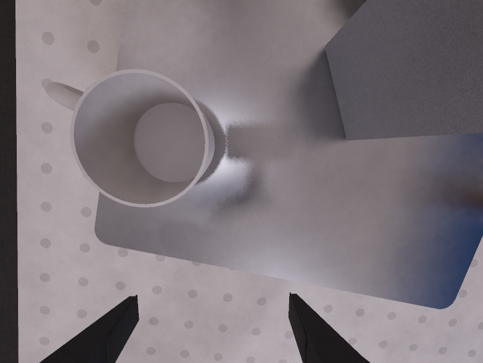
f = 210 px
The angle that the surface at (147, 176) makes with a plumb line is 4°.
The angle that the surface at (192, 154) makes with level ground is 0°.
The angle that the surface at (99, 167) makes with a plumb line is 1°.
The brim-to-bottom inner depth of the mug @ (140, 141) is 0.07 m.
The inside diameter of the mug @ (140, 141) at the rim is 0.07 m.
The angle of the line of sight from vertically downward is 10°.
